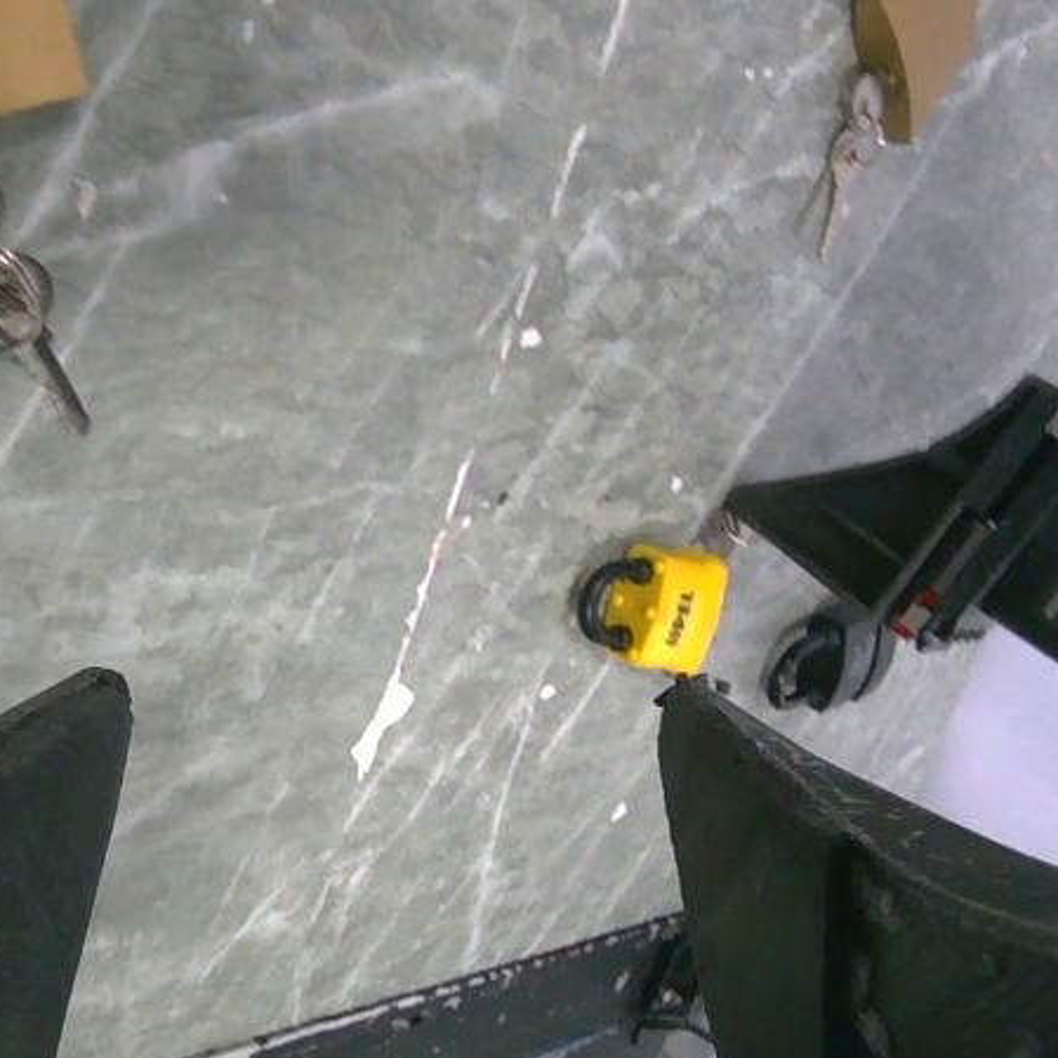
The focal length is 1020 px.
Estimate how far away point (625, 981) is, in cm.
54.3
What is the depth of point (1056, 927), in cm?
6.2
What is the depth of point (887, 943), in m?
0.074
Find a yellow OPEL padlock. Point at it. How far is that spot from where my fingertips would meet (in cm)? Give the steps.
Where the fingertips would meet: pixel (391, 691), depth ≈ 14.9 cm
Yellow OPEL padlock: pixel (646, 611), depth ≈ 38.1 cm
Ahead = object depth - fingertip depth = 38.1 - 14.9 = 23.2 cm
Right of the fingertips ≈ 8.6 cm
Down from the fingertips ≈ -0.3 cm
Distance = sqrt(ahead^2 + right^2 + down^2) = sqrt(23.2^2 + 8.6^2 + (-0.3)^2) = 24.7 cm
